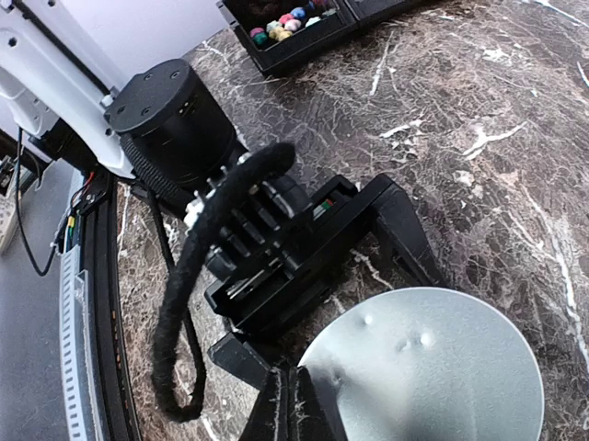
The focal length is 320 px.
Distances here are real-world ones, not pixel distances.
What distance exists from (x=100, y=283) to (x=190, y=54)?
41.5 cm

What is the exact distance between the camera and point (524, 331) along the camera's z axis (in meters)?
0.145

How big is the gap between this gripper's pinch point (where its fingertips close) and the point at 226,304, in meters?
0.076

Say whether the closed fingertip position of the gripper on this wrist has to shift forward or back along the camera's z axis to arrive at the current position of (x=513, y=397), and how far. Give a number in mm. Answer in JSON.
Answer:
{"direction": "back", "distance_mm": 28}

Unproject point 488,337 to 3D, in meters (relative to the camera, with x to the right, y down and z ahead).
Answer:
(0.062, 0.036, 0.079)

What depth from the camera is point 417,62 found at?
0.271 m

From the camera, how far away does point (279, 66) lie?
1.026 ft

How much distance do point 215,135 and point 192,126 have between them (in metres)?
0.018

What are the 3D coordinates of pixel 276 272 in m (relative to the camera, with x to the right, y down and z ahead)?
(-0.005, 0.027, 0.167)

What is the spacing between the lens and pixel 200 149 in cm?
16.2

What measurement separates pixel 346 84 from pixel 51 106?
0.262 metres

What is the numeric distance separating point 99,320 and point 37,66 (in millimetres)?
263

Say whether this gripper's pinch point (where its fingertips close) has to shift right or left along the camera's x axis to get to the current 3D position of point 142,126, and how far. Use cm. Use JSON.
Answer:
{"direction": "left", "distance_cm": 6.9}

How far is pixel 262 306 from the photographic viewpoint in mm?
166

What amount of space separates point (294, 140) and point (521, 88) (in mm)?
222

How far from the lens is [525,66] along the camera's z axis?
21.8 cm

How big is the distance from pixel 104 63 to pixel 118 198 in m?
0.245

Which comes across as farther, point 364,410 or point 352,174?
point 352,174

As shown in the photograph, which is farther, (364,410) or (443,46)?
(443,46)

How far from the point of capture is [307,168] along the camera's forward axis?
0.265m

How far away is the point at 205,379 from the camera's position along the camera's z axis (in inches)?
8.46

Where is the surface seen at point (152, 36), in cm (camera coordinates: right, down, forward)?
(-25.7, -35.6, 49.8)

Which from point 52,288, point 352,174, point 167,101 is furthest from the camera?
point 52,288

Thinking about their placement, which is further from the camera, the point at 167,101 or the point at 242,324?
the point at 242,324

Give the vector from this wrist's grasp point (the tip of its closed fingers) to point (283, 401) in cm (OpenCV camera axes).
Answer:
(-0.1, -0.3, -1.7)

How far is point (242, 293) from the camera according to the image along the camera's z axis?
164 millimetres

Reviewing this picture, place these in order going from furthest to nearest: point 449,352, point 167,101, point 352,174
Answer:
point 352,174, point 167,101, point 449,352
